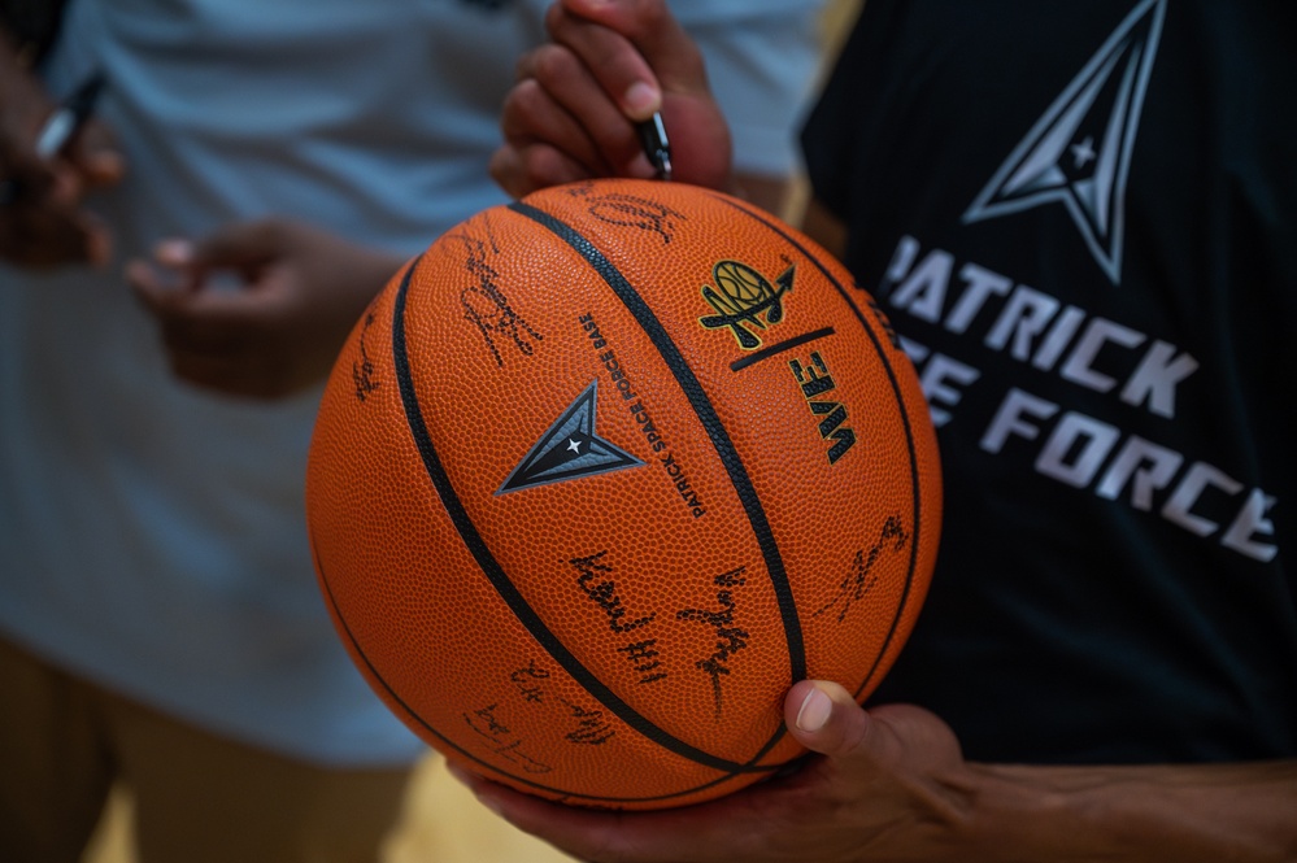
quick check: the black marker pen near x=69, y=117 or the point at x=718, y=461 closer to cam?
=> the point at x=718, y=461
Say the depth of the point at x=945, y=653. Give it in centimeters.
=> 60cm
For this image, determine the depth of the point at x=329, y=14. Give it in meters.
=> 0.71m
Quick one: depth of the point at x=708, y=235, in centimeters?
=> 52cm
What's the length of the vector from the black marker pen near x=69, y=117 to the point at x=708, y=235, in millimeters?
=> 407mm
